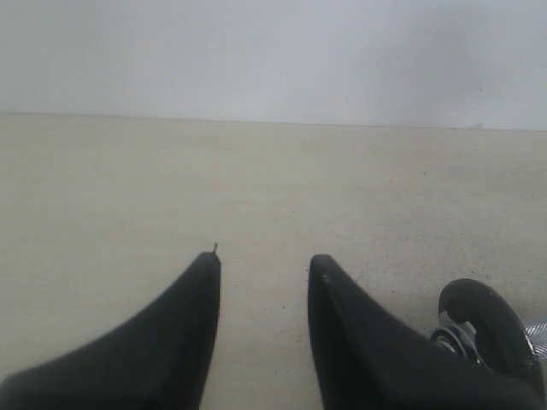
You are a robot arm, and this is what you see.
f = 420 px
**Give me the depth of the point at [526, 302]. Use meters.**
0.369 meters.

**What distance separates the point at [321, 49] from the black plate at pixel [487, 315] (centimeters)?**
44.3 centimeters.

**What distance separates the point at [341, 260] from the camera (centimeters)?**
40.1 centimeters.

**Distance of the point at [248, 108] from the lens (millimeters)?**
644 millimeters.

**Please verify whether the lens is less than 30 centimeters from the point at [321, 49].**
No.

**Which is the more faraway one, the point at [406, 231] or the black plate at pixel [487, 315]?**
The point at [406, 231].

